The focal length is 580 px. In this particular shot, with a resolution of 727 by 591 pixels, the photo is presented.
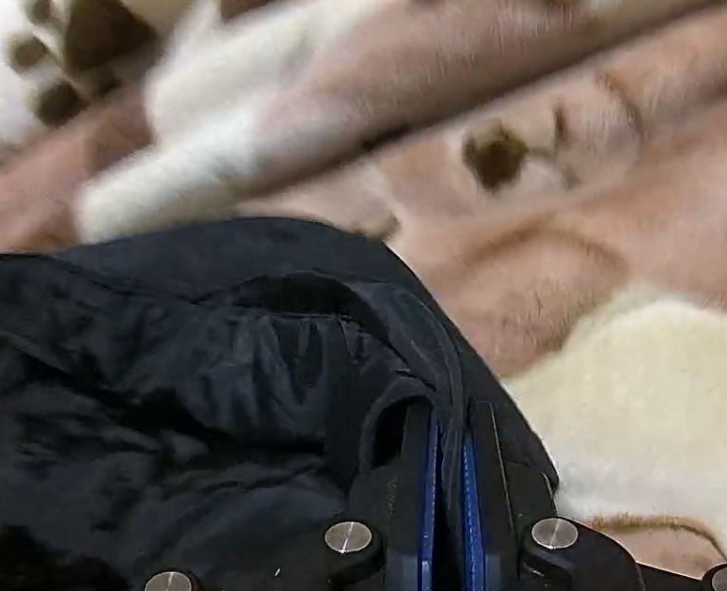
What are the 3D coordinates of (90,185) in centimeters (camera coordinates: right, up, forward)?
(-18.0, 6.9, 34.5)

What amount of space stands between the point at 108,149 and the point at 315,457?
0.285 metres

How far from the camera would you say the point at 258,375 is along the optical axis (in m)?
0.188

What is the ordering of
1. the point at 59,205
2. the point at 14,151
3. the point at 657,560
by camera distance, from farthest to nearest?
the point at 14,151
the point at 59,205
the point at 657,560

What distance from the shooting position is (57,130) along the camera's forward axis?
1.315 ft

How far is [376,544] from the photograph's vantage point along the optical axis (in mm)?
74

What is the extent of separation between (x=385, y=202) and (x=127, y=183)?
165 millimetres

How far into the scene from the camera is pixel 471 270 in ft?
0.834

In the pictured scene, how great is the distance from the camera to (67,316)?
0.719ft

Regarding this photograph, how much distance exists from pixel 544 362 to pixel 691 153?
13.6 cm

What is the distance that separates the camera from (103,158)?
36.4cm

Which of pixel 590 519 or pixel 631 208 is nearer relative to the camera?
pixel 590 519

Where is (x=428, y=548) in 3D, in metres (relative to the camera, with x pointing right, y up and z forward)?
(0.008, -0.035, 0.074)

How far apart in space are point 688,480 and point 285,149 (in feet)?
0.845

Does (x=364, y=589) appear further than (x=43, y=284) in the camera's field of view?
No

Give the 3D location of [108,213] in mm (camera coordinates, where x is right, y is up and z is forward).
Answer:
(-163, 50, 340)

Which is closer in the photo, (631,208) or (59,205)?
(631,208)

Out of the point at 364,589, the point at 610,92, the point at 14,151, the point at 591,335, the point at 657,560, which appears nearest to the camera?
the point at 364,589

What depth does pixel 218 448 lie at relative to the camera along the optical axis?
0.206m

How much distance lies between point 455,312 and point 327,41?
16.4 centimetres

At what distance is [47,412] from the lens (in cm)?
22.2

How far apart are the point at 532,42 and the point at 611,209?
3.91 inches

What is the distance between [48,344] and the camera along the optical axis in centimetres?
22.2
